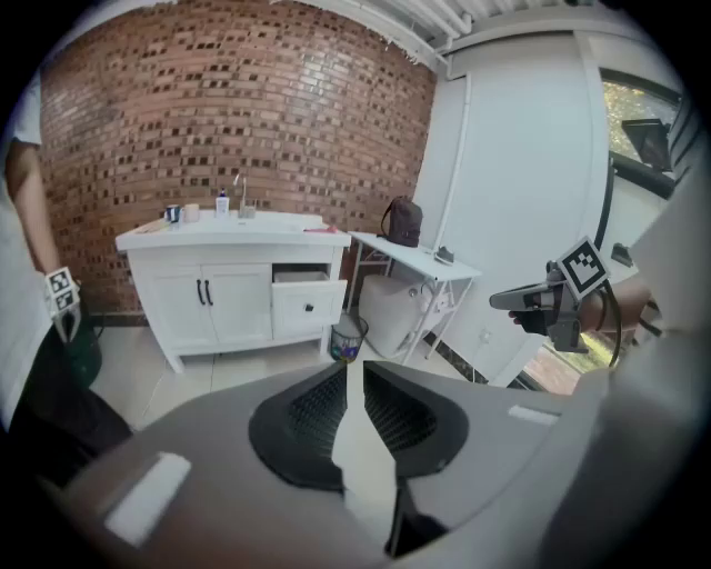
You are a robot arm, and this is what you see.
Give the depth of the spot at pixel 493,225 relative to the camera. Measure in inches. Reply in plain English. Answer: I'd say 35.9 in.
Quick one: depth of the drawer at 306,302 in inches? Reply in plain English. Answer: Roughly 25.2 in.
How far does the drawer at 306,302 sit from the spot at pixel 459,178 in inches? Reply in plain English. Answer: The distance is about 55.5 in.
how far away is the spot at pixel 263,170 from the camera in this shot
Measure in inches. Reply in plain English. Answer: 32.6 in or so.
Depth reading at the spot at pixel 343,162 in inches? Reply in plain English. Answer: 40.8 in from the camera.
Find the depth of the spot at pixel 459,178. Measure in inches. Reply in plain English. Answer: It's about 41.9 in away.
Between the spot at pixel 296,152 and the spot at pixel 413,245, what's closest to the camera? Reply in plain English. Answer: Going with the spot at pixel 296,152.
